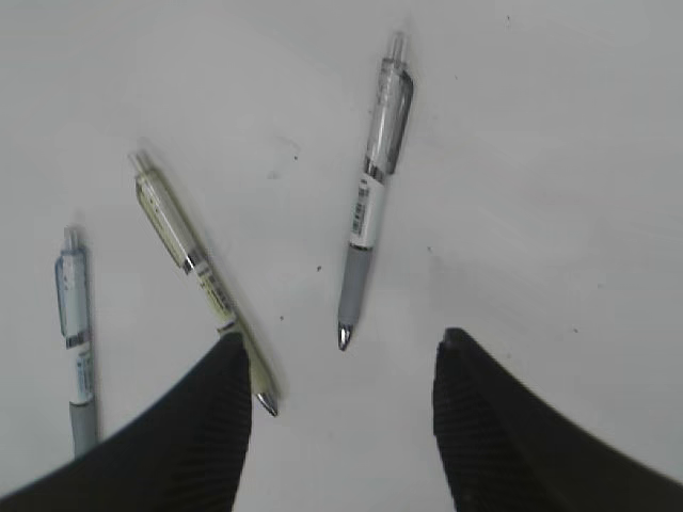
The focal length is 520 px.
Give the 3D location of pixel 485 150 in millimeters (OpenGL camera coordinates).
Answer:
(64, 38, -237)

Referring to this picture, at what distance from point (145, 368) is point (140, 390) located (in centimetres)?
1.5

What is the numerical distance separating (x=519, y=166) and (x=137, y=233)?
7.45 inches

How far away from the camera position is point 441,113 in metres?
0.235

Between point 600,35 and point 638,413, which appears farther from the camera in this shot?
point 638,413

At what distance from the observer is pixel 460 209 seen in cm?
24.5

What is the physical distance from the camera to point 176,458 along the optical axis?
71mm

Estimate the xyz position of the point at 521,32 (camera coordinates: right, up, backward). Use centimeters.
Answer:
(7.5, 8.6, -22.3)

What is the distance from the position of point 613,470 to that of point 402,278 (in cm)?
19.1

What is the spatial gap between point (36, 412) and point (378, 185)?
0.239 metres

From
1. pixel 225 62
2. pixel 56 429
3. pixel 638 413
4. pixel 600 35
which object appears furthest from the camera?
pixel 56 429

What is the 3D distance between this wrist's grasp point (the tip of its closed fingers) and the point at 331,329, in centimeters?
15.0

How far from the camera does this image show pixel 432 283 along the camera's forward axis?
256mm

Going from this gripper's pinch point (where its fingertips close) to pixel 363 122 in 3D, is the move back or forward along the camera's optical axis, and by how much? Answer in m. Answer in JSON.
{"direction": "forward", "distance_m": 0.119}

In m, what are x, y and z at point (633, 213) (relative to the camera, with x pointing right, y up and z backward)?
(0.130, 0.010, -0.237)

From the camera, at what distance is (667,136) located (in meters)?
0.227

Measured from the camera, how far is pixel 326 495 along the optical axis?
0.972 ft

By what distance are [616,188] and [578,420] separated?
0.119m

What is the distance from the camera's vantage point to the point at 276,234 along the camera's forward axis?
259mm

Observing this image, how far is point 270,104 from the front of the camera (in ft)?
0.796

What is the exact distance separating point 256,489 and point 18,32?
267 mm

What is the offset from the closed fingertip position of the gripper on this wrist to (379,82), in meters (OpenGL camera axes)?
(0.017, 0.093, -0.110)

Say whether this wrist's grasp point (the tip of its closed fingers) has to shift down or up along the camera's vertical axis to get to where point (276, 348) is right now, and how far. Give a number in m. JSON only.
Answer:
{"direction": "down", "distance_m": 0.034}

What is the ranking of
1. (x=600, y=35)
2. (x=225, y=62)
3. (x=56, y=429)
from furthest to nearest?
(x=56, y=429), (x=225, y=62), (x=600, y=35)

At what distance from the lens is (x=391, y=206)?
0.249 m

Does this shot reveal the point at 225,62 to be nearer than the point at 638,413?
Yes

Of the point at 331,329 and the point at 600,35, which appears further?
the point at 331,329
